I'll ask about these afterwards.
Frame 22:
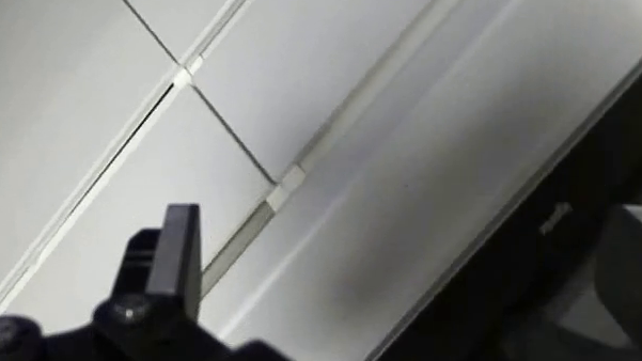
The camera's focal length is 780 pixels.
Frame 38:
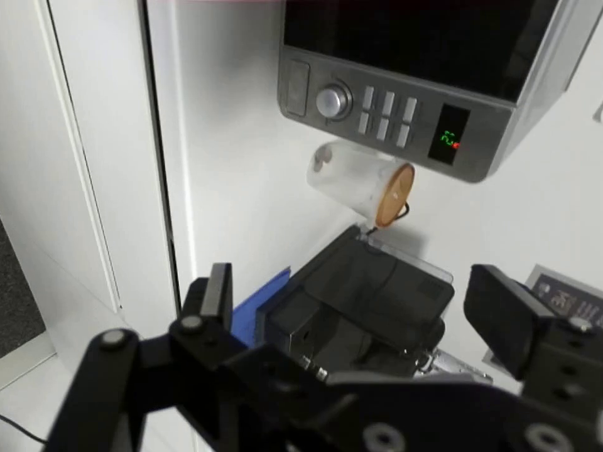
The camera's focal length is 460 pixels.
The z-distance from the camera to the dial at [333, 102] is 18.5 inches.
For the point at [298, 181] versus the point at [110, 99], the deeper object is the point at [298, 181].
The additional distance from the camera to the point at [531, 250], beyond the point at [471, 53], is 21.2 inches.
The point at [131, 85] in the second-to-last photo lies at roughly 27.1 inches from the camera.
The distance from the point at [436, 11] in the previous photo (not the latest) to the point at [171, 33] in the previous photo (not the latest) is 10.5 inches.
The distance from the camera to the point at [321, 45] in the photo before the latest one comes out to 21.9 inches.
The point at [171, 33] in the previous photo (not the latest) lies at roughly 26.6 inches from the camera.
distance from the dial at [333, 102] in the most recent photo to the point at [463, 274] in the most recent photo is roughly 27.7 inches
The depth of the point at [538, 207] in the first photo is 24.2 inches.
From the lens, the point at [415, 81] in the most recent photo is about 16.3 inches away.
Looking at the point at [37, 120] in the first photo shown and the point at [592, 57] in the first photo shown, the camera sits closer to the point at [592, 57] in the first photo shown.
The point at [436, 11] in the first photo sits 20.0 inches from the camera.
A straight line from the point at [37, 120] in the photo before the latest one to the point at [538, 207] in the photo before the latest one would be 19.4 inches long.
